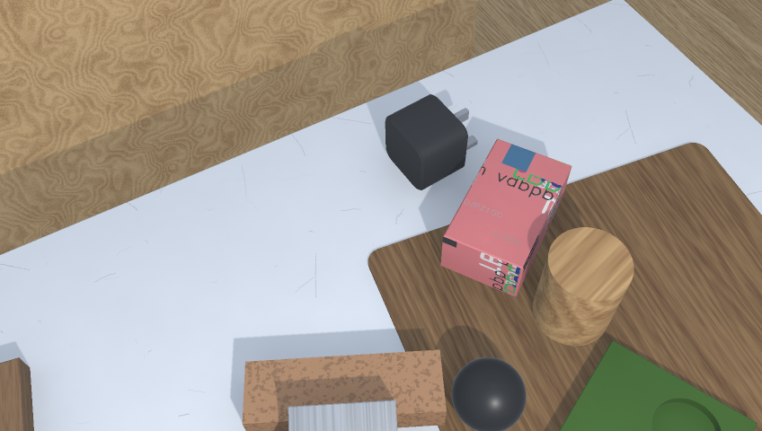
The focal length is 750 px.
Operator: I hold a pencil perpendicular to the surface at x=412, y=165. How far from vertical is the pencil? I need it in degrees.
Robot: 90
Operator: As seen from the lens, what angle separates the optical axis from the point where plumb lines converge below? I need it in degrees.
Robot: 34
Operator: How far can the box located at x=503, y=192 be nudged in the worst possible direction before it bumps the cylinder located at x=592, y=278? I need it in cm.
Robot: 1
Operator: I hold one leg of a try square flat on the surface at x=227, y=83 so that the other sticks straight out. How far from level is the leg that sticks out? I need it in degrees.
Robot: 0
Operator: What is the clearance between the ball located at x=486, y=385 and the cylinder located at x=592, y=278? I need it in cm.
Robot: 4
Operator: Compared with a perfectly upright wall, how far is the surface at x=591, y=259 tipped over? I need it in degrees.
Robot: 90
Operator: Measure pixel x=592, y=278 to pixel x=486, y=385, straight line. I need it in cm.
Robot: 8
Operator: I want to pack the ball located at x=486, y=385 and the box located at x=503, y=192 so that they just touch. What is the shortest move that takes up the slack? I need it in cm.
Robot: 5
